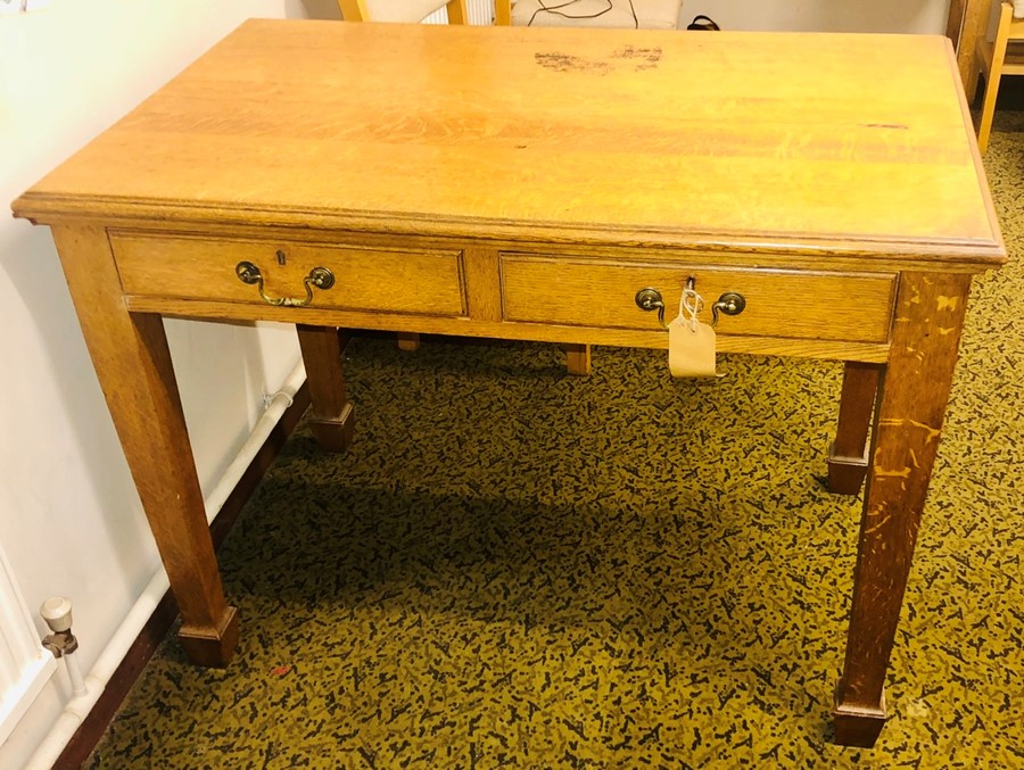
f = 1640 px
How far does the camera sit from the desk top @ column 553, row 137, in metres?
2.01 meters
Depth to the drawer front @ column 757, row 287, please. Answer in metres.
1.83 meters
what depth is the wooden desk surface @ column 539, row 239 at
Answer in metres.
1.82 meters
